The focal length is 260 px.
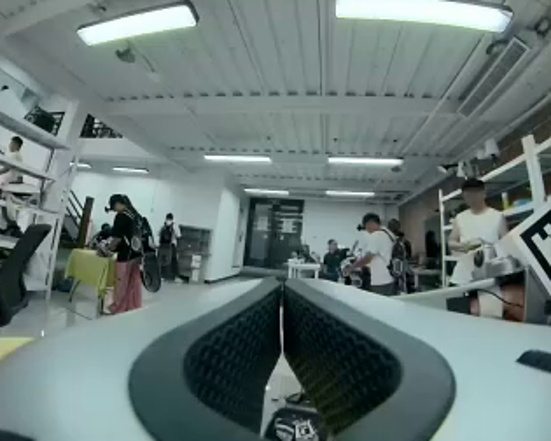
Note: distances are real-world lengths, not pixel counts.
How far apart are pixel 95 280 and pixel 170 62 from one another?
9.090 feet

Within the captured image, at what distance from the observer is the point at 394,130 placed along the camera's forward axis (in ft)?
12.454

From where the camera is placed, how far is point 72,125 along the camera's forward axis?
3176mm

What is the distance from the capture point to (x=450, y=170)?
3.528m

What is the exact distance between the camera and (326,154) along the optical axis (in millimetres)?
4889

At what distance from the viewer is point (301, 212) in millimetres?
5508

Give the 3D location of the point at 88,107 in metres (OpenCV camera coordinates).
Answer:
(-2.968, -1.611, 3.374)

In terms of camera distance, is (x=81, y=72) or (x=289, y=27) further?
(x=81, y=72)

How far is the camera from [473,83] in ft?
7.775

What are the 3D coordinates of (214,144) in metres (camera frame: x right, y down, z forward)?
(-1.242, -1.491, 5.049)

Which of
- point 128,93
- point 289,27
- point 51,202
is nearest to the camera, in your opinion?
point 289,27

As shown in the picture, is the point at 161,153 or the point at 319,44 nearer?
the point at 319,44

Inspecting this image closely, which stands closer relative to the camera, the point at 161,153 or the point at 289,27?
the point at 289,27

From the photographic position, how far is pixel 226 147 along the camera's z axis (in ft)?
16.967

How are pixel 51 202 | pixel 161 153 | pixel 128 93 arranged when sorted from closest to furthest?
pixel 51 202 < pixel 128 93 < pixel 161 153

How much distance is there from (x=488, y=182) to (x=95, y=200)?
24.998ft

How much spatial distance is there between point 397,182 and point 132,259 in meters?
4.840

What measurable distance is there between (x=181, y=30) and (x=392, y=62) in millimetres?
2269

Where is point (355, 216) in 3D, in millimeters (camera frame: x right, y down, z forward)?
(1675, -57, 5429)

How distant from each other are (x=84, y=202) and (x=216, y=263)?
12.093ft

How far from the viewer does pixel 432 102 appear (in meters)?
2.834

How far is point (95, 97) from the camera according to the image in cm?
345.0

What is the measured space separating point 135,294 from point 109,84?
298.6 centimetres
